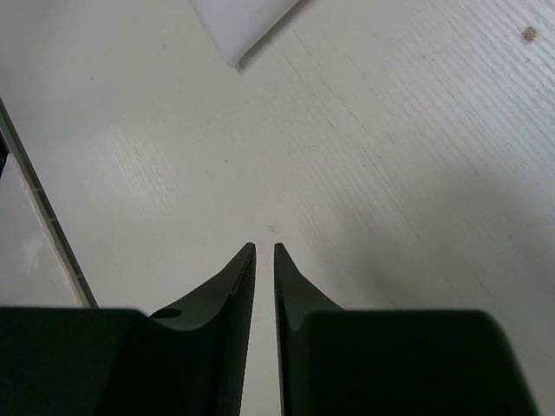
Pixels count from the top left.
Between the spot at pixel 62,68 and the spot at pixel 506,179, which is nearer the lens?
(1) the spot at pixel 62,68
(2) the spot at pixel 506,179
(2) the spot at pixel 506,179
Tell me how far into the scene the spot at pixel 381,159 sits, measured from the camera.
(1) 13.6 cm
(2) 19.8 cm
(2) 19.8 cm
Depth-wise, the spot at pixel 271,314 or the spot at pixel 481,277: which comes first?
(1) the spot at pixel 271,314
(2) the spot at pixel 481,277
(2) the spot at pixel 481,277
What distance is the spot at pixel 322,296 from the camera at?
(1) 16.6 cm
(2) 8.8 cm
(2) 8.8 cm
